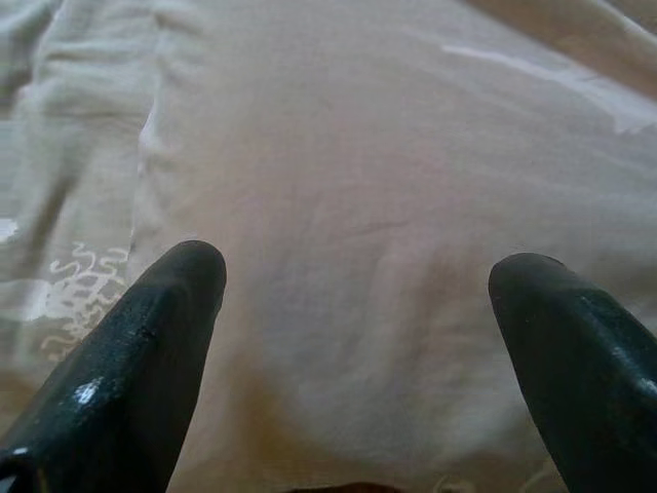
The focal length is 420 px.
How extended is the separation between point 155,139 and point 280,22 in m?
0.069

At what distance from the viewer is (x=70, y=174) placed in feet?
0.757

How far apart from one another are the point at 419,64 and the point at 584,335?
0.124m

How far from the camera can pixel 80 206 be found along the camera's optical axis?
0.742ft

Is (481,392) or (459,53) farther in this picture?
(459,53)

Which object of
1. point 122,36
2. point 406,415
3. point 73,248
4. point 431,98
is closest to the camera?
point 406,415

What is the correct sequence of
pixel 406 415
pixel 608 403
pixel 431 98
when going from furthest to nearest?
pixel 431 98, pixel 406 415, pixel 608 403

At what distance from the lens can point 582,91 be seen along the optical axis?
159 mm

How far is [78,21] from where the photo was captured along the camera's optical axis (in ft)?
0.858

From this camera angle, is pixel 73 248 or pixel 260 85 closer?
pixel 260 85

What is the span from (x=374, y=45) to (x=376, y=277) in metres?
0.091

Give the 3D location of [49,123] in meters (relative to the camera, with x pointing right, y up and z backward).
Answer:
(-0.164, 0.071, -0.238)

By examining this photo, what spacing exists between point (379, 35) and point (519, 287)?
0.387 ft

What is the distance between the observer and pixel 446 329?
0.436ft

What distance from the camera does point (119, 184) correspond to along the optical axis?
0.761 feet

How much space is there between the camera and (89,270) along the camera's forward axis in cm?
21.7

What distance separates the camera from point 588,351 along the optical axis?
6.5cm

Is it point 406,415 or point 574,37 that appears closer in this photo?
point 406,415

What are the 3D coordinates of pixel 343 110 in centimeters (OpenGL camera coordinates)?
(0.4, 4.9, -14.7)

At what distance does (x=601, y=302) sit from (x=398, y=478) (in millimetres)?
94

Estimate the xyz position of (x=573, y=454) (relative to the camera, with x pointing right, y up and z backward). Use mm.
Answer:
(42, -36, -71)

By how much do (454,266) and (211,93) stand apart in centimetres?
10.9

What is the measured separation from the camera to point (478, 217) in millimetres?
139
